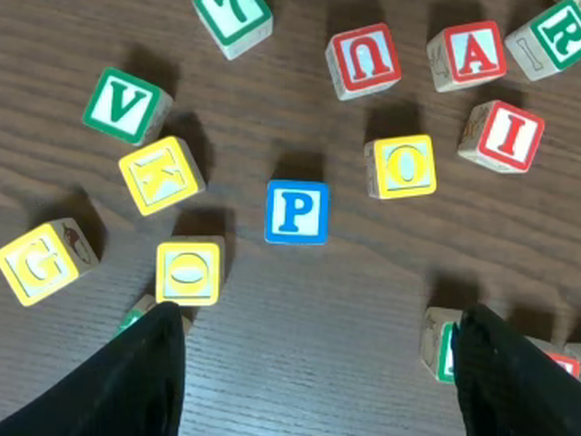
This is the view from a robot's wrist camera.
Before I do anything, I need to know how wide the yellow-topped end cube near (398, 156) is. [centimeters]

About 3.3 centimetres.

